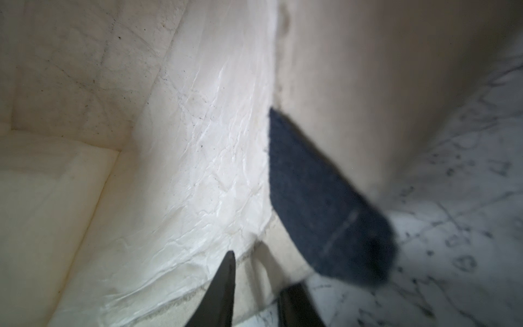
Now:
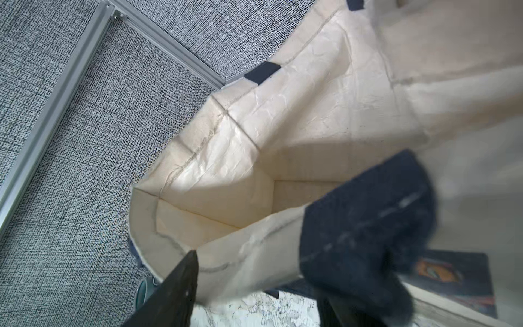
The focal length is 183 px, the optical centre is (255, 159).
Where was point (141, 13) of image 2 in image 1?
out of view
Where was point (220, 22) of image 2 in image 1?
out of view
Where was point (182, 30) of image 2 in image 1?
out of view
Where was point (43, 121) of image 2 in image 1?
out of view
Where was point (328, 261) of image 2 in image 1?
on the gripper
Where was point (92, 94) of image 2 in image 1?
out of view
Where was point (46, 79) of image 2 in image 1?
out of view
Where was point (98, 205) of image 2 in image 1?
out of view
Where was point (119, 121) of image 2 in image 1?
out of view
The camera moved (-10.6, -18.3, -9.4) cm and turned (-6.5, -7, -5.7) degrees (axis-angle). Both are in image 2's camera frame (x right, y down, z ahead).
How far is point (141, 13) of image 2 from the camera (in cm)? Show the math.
Same point in image 1: out of view, so can't triangulate
Depth by eye ≈ 51.8 cm
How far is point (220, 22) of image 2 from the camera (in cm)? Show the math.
Same point in image 1: out of view, so can't triangulate
Depth by eye ≈ 48.6 cm
